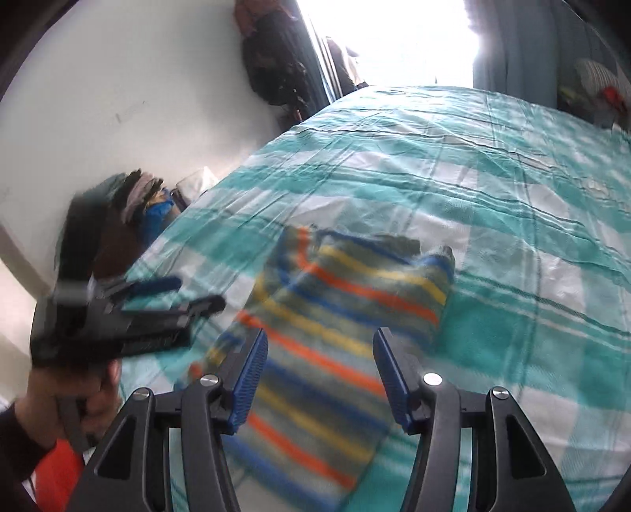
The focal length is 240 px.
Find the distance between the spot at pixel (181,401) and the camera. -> That's 6.9 cm.
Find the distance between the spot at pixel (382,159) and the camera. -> That's 40.1 cm.
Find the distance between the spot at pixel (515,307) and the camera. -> That's 17.4 cm.
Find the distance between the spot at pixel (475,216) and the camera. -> That's 25.8 cm.
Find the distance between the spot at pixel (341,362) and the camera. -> That's 19.1 cm.
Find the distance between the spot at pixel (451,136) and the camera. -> That's 41.9 cm.
